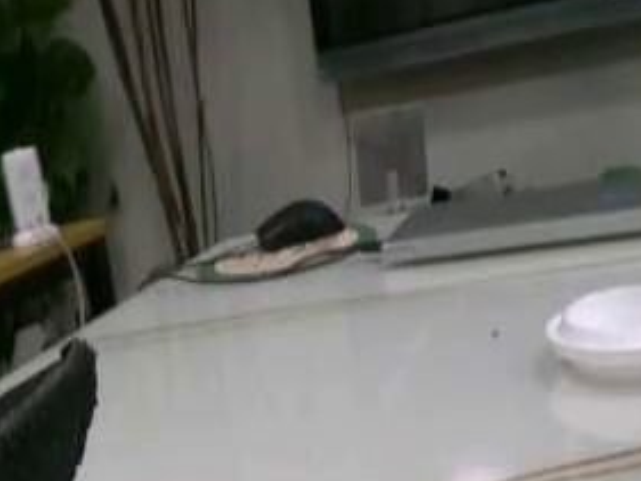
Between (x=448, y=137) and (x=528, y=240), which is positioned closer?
(x=528, y=240)

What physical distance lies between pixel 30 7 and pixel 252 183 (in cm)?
86.6

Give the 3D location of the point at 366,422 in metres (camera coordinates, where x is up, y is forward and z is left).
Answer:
(-0.081, 0.434, -0.027)

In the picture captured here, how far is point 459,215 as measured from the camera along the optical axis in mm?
790

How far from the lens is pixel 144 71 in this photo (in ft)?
8.243

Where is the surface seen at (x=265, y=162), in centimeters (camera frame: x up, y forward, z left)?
(20.5, 275.9, 19.7)

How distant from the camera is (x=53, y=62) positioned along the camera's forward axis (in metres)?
2.712

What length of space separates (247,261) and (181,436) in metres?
0.418

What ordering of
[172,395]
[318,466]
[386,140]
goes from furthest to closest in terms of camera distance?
[386,140] → [172,395] → [318,466]

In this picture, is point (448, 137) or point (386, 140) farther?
point (448, 137)

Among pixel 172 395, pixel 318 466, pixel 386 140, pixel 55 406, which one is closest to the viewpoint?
pixel 55 406

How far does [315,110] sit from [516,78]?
68.8 centimetres

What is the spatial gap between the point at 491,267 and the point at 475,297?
69 mm

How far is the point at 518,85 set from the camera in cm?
244.3

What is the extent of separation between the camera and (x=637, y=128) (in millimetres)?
2348

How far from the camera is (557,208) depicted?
72.0 centimetres

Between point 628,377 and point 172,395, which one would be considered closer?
point 628,377

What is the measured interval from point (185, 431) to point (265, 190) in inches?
90.80

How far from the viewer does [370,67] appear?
8.116ft

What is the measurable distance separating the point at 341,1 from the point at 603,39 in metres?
0.826

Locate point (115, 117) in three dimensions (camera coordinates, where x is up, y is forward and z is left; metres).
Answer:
(0.351, 2.964, 0.795)

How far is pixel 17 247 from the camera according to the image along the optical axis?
1.663 meters

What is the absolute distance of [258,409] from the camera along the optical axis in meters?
0.487
